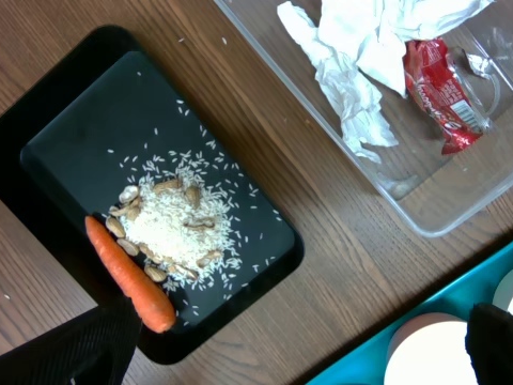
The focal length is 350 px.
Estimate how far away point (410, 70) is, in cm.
29.7
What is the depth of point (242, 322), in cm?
35.8
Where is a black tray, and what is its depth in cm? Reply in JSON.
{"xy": [94, 108], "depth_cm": 33.1}
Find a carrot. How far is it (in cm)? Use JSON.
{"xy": [154, 308], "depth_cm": 32.6}
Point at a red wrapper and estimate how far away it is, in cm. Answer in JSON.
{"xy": [434, 87], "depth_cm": 30.9}
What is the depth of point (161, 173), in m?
0.335
